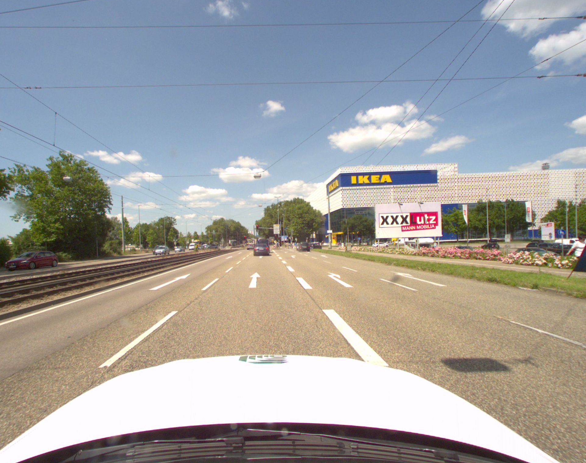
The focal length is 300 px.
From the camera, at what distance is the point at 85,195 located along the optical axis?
37.8 m

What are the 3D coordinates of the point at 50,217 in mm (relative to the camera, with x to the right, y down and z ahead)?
(-30020, -1765, 33272)

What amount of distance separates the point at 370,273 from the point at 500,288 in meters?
5.09

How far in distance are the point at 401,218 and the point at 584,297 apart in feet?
101

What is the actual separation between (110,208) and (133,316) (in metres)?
46.6

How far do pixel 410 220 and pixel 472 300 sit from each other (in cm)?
3210

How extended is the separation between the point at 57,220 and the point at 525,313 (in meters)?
46.0

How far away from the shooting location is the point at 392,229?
38.2 meters

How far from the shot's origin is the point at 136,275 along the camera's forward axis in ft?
47.5

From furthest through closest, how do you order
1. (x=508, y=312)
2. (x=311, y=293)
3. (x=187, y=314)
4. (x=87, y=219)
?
(x=87, y=219), (x=311, y=293), (x=508, y=312), (x=187, y=314)

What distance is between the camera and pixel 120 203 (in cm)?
5806

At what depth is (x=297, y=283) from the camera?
10833 mm

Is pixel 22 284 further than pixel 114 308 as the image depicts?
Yes

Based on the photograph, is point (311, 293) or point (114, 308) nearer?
point (114, 308)

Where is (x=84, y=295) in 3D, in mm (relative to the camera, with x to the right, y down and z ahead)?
(-6463, 1949, 8358)

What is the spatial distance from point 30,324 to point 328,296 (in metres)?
6.85

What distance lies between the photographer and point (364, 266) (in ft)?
60.9

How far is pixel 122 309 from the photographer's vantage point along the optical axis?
6497mm

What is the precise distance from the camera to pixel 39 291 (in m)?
9.66

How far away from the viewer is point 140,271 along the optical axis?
15.7 meters

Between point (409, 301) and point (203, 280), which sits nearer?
point (409, 301)

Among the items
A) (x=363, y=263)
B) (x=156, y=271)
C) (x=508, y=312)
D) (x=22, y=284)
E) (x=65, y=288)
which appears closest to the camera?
(x=508, y=312)

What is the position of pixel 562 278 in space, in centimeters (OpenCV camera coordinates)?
(825, 148, 1020)
